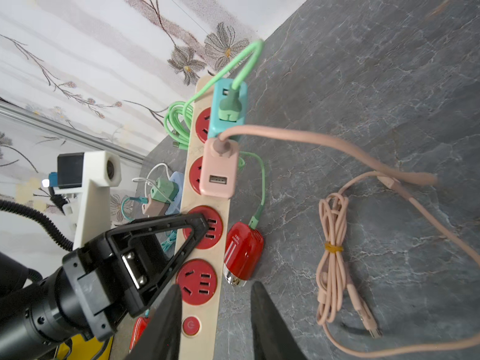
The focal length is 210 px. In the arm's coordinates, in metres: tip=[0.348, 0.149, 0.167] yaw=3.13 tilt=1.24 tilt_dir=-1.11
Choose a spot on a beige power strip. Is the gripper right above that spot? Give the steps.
Beige power strip: pixel (196, 346)
Going straight down, the gripper lands at: (355, 304)
Error right in the image ≈ -0.086 m
Error up in the image ≈ -0.028 m
Image right, in the arm's axes = (cos(yaw), sin(yaw)) = (cos(3.13), sin(3.13)) = (-1.000, 0.012)
Image up, in the arm's axes = (-sin(yaw), cos(yaw)) = (-0.012, -1.000)
Move = error right × image right + error up × image up = -0.086 × (-1.000, 0.012) + (-0.028) × (-0.012, -1.000) = (0.086, 0.027) m
New position = tip + move = (0.348, 0.149) + (0.086, 0.027) = (0.434, 0.176) m
Length of the move = √(0.086² + 0.027²) = 0.090 m
Lined up (within 0.02 m)? 0.090 ≥ 0.02, so no
